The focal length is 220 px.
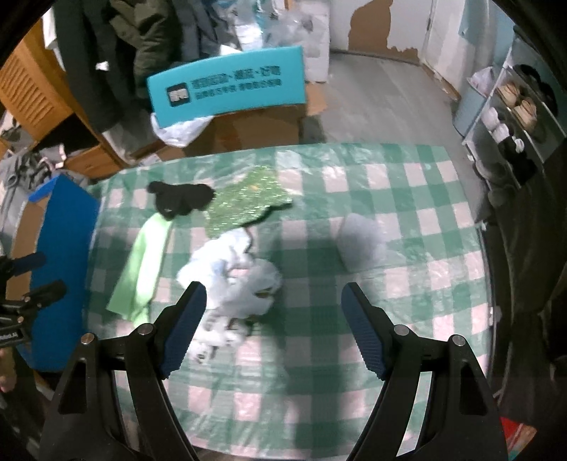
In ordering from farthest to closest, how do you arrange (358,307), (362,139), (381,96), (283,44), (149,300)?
(381,96) > (362,139) > (283,44) > (149,300) > (358,307)

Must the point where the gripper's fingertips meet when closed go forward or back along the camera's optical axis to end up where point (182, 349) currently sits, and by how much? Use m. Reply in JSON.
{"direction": "back", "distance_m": 0.054}

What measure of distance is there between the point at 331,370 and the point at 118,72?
0.726 metres

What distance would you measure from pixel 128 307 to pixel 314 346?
24.3cm

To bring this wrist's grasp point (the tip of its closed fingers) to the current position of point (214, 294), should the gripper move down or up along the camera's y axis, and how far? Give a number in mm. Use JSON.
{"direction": "down", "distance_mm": 28}

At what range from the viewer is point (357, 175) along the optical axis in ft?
0.871

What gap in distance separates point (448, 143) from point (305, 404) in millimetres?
1099

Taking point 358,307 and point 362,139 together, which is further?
point 362,139

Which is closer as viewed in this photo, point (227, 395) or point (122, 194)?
point (227, 395)

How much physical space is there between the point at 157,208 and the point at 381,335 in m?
0.283

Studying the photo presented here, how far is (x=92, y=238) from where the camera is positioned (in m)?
0.279

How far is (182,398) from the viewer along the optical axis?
0.186 metres

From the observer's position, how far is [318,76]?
2.901 feet

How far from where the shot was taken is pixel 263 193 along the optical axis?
0.248m

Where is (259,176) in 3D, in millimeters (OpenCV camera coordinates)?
(-18, -64, 259)

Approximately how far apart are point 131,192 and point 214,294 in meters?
0.231

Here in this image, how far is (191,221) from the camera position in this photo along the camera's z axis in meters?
0.279

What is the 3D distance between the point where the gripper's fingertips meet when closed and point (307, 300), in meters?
0.116

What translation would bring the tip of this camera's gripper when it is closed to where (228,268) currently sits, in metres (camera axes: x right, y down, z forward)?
(-0.049, 0.004, 0.093)

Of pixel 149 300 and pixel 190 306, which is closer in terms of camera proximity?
pixel 190 306

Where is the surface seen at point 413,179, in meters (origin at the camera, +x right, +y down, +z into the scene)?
(0.190, -0.068, 0.250)

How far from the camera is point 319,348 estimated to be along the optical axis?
0.207 m

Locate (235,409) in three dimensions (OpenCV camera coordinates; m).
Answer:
(-0.043, 0.198, 0.178)

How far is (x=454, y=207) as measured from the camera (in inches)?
8.64

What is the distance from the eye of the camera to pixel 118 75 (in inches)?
13.46

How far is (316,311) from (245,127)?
441 millimetres

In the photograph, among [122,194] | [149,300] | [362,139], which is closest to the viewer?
[149,300]
